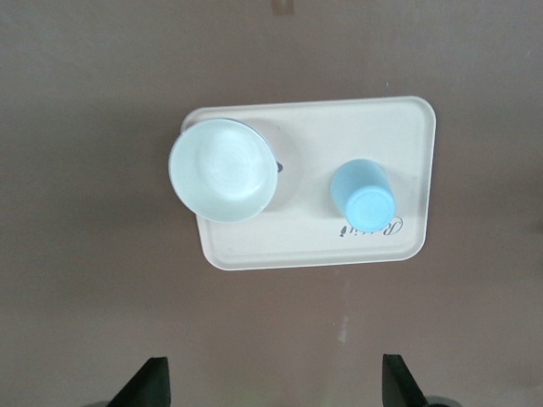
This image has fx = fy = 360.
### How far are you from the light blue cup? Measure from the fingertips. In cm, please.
~26.0 cm

